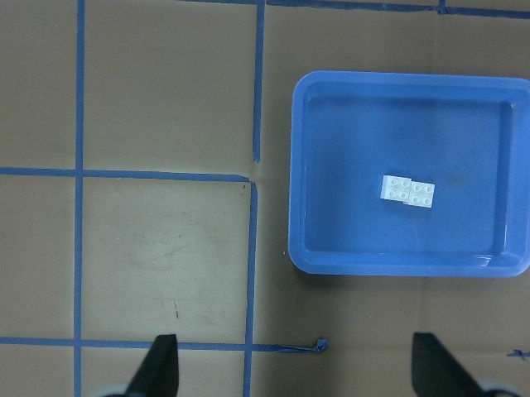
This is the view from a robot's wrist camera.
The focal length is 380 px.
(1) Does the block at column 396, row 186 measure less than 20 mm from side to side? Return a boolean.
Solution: False
